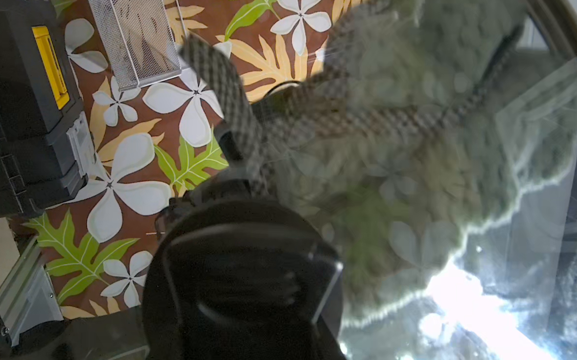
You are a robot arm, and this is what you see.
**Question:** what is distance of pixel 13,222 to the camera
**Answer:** 25.8 inches.

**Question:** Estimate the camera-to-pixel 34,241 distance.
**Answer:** 27.0 inches.

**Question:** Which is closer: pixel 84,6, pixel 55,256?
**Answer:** Pixel 84,6.

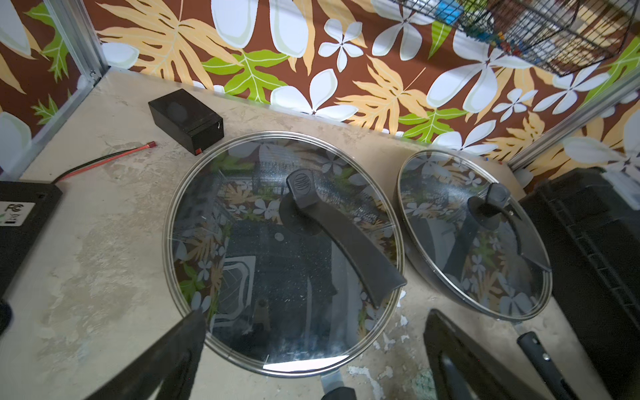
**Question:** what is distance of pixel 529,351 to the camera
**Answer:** 12.2 inches.

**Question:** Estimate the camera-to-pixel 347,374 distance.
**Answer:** 11.9 inches.

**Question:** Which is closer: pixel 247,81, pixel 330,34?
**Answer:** Pixel 330,34.

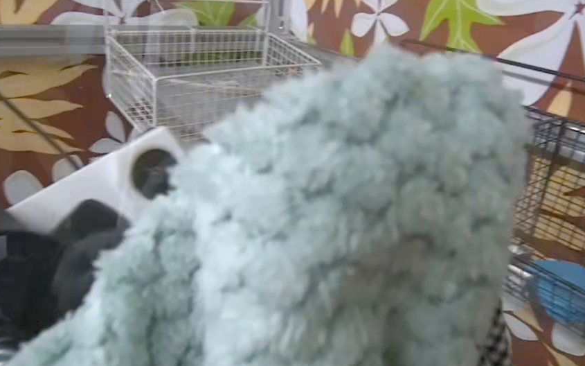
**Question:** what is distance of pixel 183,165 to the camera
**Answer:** 2.8 inches.

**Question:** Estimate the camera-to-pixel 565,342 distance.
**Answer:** 20.3 inches.

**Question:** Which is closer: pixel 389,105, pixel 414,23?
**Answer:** Pixel 389,105.

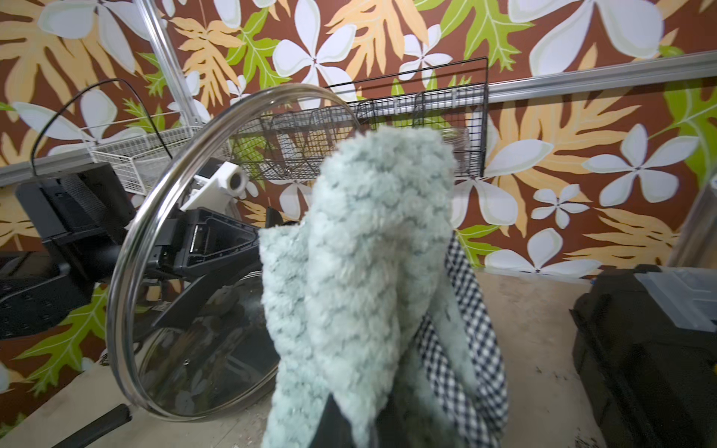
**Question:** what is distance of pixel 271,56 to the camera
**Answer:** 24.4 inches.

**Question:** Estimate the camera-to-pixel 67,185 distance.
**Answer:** 9.0 inches.

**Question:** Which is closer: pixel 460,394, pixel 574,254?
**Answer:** Pixel 460,394.

